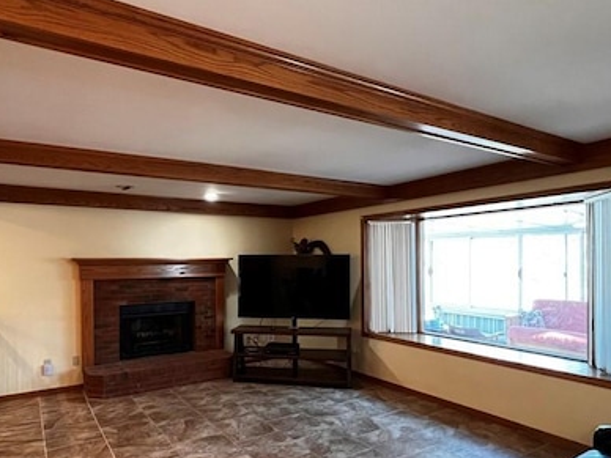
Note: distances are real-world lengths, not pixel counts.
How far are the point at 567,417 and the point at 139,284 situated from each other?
4523 millimetres

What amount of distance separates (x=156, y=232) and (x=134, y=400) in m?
2.10

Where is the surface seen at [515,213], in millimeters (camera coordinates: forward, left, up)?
(4837, -2243, 136)

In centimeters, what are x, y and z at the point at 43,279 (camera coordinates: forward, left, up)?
(434, 301, -58)

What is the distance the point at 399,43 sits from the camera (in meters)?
1.77

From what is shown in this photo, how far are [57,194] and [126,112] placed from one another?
2.76 metres

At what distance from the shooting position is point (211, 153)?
3.27 metres

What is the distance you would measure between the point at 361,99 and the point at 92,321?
4.06 m

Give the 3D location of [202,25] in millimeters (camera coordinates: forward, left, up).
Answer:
(1557, 395, 742)

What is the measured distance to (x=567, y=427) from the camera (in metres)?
3.46

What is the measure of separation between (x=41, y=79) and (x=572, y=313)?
4.89 metres

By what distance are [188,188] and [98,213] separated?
1.25m

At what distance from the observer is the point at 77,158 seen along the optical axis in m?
3.00

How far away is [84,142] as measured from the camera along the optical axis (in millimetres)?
2848

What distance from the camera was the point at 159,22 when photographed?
4.87 ft

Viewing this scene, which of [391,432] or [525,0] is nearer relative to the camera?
[525,0]

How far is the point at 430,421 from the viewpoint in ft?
12.7

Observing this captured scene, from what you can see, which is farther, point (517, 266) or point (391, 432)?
point (517, 266)

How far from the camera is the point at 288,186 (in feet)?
13.5

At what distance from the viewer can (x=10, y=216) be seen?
4202 millimetres

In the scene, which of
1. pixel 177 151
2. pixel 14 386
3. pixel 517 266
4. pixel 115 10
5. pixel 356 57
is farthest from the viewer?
pixel 517 266

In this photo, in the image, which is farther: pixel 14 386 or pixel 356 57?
pixel 14 386

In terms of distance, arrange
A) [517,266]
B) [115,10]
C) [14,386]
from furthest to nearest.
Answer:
[517,266], [14,386], [115,10]
